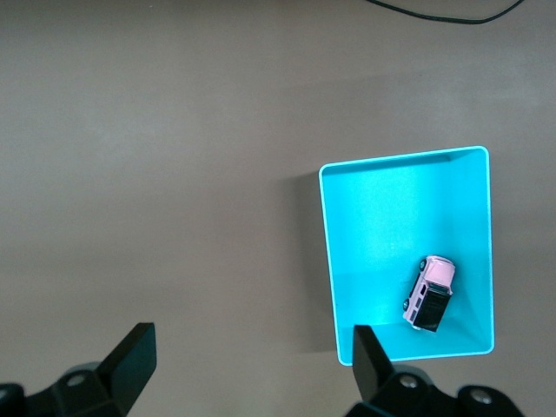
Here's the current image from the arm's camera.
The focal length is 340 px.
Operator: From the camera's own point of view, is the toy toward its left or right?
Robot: right
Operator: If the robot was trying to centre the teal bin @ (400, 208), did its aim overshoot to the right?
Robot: no
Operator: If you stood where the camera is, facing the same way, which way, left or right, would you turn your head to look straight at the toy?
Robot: right
